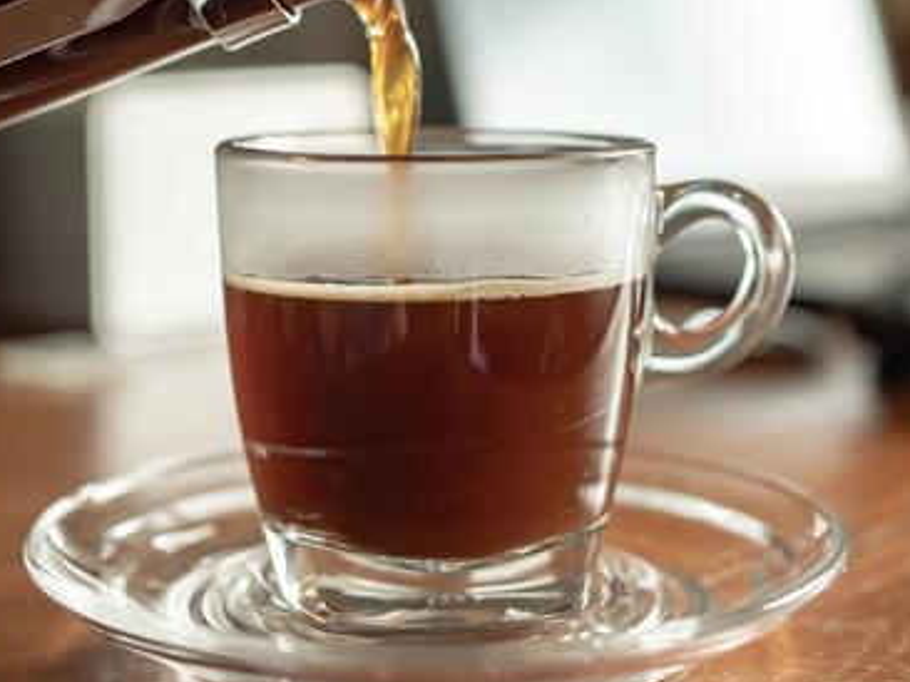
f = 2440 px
To grasp the glass cup at (x=456, y=359), the gripper must open about 9.2 centimetres.
Comparing the laptop at (x=687, y=16) and the cup handle at (x=749, y=292), the smaller distance from the camera belongs to the cup handle.
To fit around the cup handle at (x=749, y=292), the fingers should spread 2.6 centimetres.
The coffee stream lies at roughly 45.1 centimetres from the camera.
The actual length of the foam on coffee is close to 7.1 centimetres.
